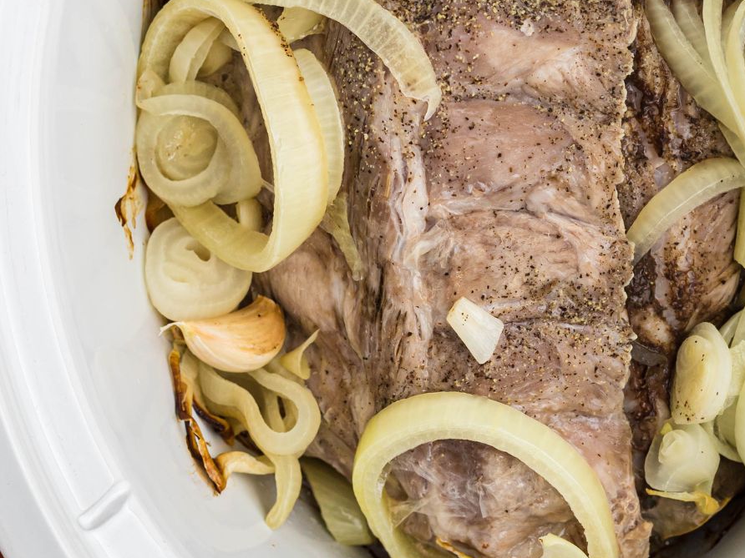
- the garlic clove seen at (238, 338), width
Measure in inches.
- 0.6in
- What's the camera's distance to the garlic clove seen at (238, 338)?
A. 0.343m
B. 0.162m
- A
